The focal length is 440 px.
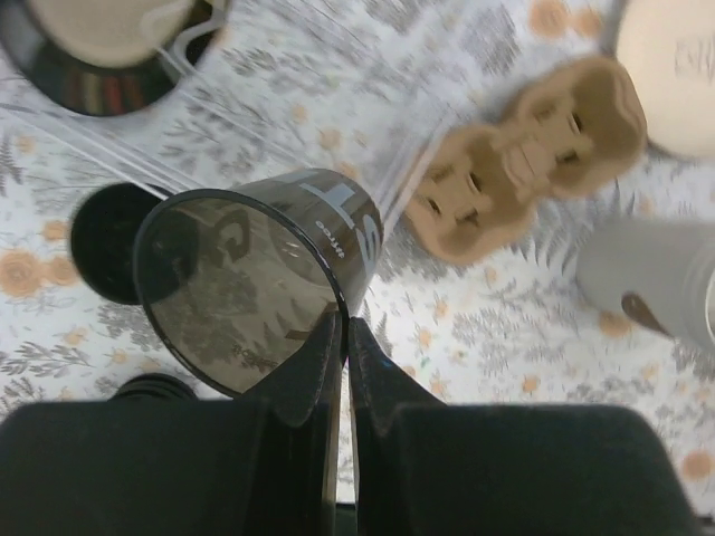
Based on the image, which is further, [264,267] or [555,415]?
[264,267]

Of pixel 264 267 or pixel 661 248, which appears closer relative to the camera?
pixel 264 267

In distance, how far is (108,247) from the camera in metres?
0.327

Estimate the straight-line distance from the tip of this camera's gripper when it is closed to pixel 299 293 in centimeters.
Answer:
7.1

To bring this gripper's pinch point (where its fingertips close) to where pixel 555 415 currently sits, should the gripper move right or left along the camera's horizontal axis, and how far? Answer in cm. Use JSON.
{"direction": "right", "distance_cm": 1.7}

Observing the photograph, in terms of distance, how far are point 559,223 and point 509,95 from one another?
13.9cm

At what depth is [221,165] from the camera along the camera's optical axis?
1.356 ft

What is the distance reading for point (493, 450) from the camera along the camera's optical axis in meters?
0.032

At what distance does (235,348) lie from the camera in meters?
0.188

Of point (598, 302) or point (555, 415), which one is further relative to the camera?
point (598, 302)

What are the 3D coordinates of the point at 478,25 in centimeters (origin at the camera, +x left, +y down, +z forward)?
(-12.3, -23.4, 41.2)

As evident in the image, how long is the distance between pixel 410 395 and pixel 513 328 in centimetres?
41.9

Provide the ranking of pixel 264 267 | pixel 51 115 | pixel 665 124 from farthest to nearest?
pixel 665 124, pixel 51 115, pixel 264 267

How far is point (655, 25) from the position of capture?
16.46 inches

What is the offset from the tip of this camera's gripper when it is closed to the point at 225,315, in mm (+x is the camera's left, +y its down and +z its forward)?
(54, 2, 48)

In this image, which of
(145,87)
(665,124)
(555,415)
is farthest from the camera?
(665,124)

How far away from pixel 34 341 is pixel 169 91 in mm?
278

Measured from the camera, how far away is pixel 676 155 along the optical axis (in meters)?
0.449

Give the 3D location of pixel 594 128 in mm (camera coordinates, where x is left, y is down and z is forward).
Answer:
(-223, -129, 393)

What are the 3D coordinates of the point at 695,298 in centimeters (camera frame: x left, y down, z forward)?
(-25.3, 1.9, 31.6)

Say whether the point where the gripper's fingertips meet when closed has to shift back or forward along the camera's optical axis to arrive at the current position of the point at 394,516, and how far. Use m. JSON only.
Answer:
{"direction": "back", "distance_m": 0.111}

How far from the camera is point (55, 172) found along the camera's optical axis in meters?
0.403

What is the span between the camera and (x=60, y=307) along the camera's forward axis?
1.389 feet

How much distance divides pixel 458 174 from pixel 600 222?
0.175 m

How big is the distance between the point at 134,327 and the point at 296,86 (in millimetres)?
282

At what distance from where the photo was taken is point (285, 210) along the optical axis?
14.6cm

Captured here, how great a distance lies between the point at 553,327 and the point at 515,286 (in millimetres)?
65
